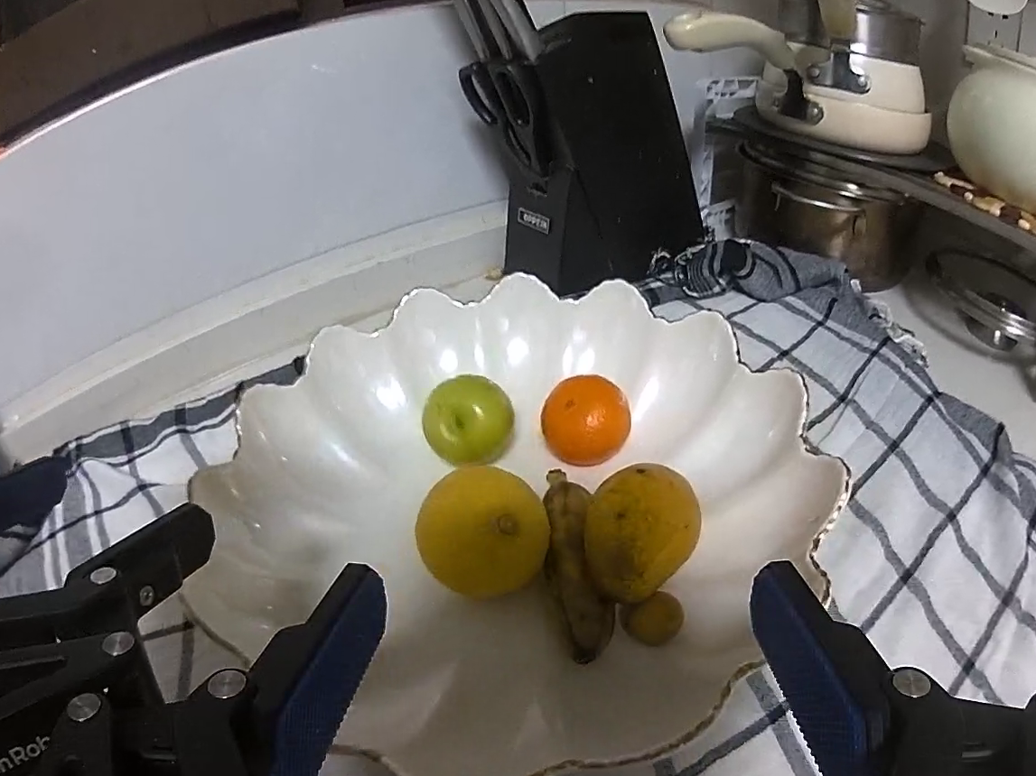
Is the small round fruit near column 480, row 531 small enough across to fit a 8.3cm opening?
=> Yep
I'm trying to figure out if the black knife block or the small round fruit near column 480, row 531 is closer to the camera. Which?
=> The small round fruit
